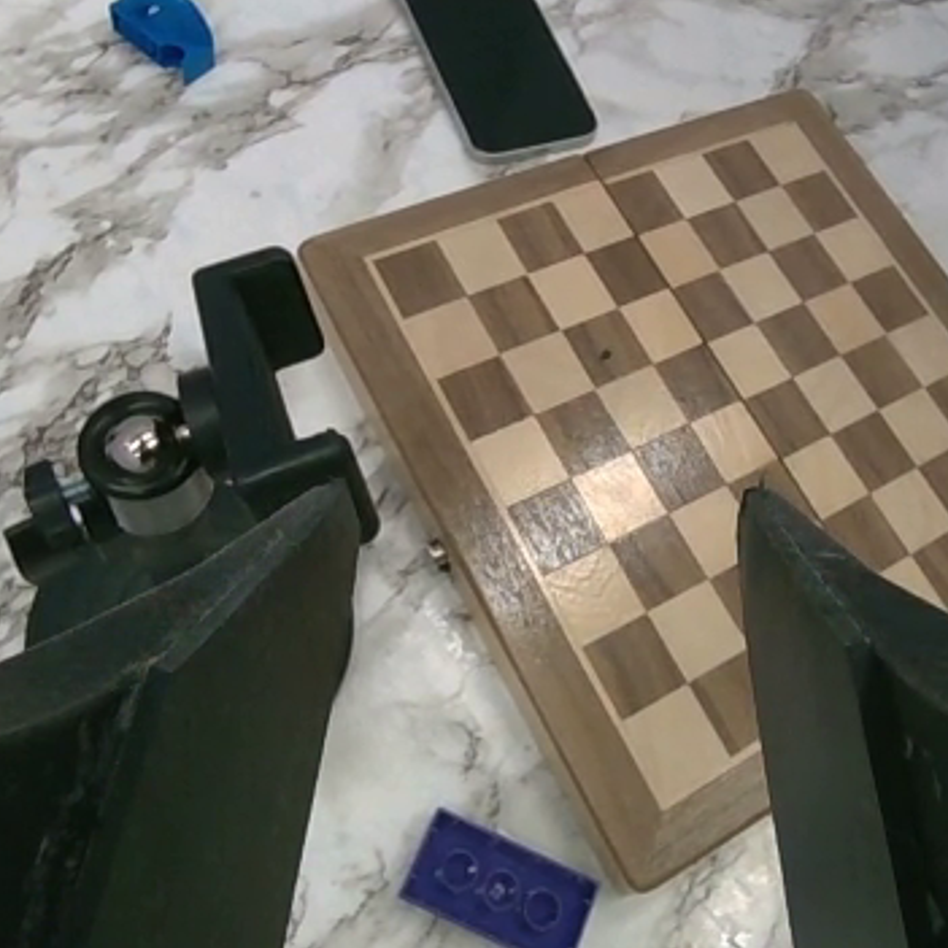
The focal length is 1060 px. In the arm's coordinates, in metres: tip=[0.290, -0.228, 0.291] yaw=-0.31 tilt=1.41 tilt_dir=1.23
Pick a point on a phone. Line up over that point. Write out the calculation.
Phone: at (509, 85)
Spot straight below the gripper: (397, 813)
Error right in the image ≈ 0.022 m
Error up in the image ≈ 0.345 m
Image right, in the arm's axes = (cos(yaw), sin(yaw)) = (cos(-0.31), sin(-0.31)) = (0.952, -0.305)
Image up, in the arm's axes = (-sin(yaw), cos(yaw)) = (0.305, 0.952)
Move = error right × image right + error up × image up = 0.022 × (0.952, -0.305) + 0.345 × (0.305, 0.952) = (0.126, 0.322) m
New position = tip + move = (0.290, -0.228) + (0.126, 0.322) = (0.416, 0.094) m
Distance to move = √(0.126² + 0.322²) = 0.346 m
Lined up before moving (within 0.02 m)? 0.346 ≥ 0.02, so no
